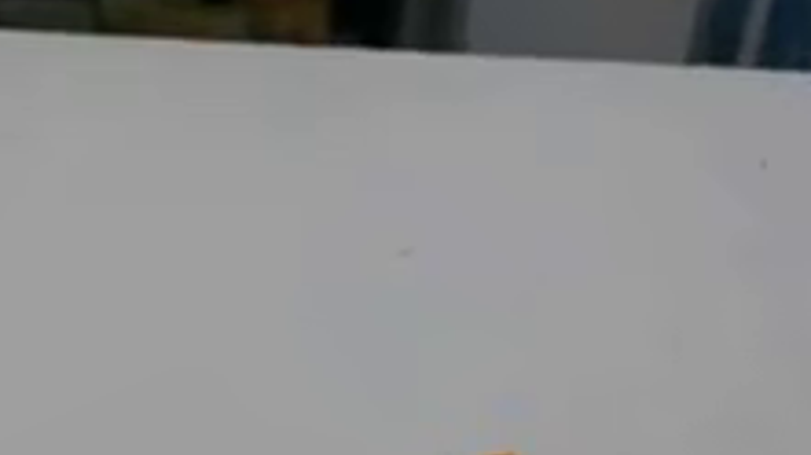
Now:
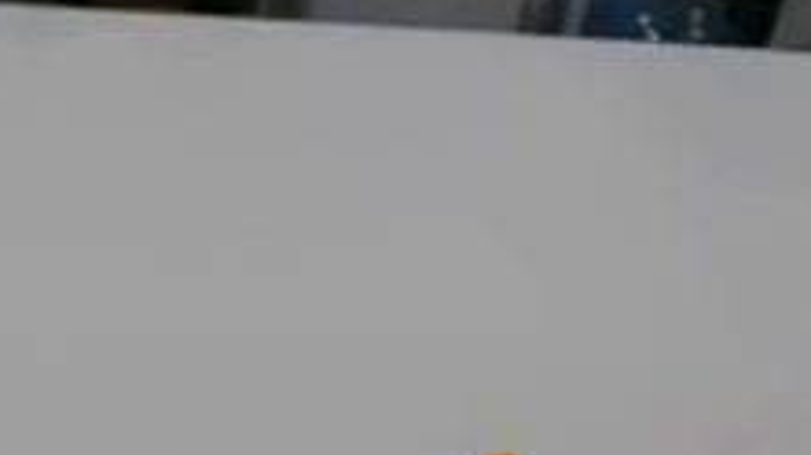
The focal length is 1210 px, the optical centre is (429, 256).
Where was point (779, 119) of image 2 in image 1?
out of view
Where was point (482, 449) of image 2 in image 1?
out of view
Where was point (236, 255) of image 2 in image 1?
[429, 453]
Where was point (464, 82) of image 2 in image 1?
[731, 146]
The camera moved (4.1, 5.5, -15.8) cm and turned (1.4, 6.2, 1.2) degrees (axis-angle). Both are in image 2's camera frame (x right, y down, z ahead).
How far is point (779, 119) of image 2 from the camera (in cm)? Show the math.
In image 1: out of view, so can't triangulate
Depth by eye ≈ 60.7 cm
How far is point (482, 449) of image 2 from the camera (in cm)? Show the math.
In image 1: out of view, so can't triangulate
Depth by eye ≈ 38.0 cm
